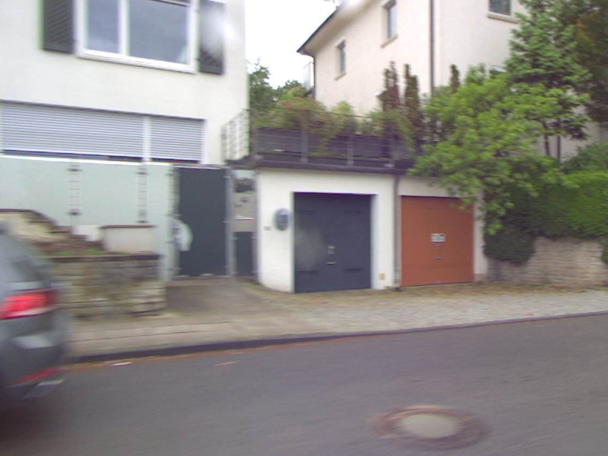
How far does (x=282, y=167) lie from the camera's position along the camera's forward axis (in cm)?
1165

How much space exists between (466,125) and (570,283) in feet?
13.7

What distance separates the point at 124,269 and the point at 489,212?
30.6ft

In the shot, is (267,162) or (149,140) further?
(149,140)

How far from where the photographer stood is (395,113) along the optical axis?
12.0m

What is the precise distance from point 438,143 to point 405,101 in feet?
5.85

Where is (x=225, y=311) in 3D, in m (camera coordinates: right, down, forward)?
(-1.07, 1.12, 7.69)

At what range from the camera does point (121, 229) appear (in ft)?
27.6

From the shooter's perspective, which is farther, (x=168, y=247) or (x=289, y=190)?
(x=289, y=190)

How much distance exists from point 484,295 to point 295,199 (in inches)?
185

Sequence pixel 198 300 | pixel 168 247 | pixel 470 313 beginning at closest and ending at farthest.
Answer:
pixel 470 313 → pixel 198 300 → pixel 168 247

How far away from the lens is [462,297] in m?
9.35

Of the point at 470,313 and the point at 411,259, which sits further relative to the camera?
the point at 411,259

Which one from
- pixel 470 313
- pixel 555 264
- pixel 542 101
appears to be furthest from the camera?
pixel 555 264

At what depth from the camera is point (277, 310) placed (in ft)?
25.8

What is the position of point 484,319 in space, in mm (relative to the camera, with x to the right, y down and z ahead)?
(2606, 1283, 7428)

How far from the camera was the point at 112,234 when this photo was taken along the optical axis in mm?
8349

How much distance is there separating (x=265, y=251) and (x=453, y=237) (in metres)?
5.10

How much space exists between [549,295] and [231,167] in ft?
22.1

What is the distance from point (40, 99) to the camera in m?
12.5

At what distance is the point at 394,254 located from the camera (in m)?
12.7

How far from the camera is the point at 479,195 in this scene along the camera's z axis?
538 inches

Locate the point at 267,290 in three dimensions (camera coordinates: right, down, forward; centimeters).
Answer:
(-62, 107, 977)
